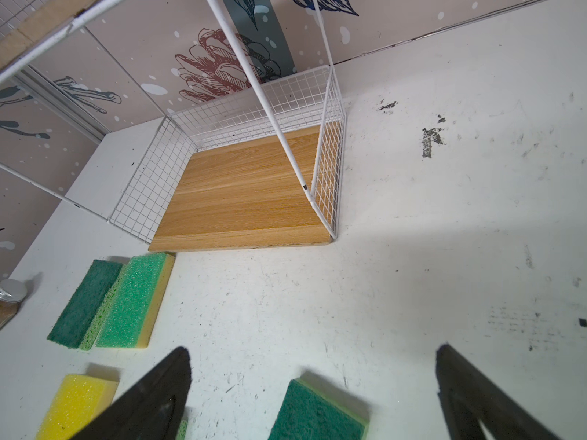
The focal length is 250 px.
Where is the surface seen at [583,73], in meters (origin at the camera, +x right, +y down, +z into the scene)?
(0.334, -0.158, 0.255)

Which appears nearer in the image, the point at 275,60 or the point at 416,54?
the point at 416,54

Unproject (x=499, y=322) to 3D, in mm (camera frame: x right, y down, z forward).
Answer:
(171, 80, 193)

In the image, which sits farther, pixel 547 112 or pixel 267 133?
pixel 267 133

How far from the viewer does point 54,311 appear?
0.450m

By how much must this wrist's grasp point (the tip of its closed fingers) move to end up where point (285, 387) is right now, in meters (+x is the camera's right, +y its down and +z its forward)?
(-0.013, 0.102, 0.147)

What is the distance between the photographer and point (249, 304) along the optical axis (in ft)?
0.981

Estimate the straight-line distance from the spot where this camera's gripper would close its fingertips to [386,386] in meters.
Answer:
0.159

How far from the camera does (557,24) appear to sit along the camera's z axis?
0.985 ft

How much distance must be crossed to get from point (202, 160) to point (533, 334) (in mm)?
488

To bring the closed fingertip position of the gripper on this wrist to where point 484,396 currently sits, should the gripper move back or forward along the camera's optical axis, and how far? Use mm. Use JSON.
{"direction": "back", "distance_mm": 30}

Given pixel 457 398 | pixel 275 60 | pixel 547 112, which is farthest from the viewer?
pixel 275 60

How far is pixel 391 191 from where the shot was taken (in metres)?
0.289

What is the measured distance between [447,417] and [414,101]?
0.363 meters

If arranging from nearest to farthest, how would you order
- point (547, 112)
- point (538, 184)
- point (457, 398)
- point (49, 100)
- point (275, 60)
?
point (457, 398), point (538, 184), point (547, 112), point (275, 60), point (49, 100)

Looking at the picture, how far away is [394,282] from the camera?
0.792 ft

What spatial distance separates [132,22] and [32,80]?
350mm

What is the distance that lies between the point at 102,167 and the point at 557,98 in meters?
0.869

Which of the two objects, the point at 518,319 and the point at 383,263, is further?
the point at 383,263

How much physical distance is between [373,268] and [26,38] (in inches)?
11.90

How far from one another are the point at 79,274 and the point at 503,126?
682 millimetres

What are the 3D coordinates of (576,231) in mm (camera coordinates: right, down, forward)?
(247, 9, 196)

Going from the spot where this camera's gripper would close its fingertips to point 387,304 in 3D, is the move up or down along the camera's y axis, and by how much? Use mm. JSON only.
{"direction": "down", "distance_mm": 28}

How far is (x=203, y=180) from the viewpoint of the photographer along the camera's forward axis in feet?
1.414

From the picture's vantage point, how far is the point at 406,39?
436mm

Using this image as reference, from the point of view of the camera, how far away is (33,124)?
2.210 ft

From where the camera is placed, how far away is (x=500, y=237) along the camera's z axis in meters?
0.219
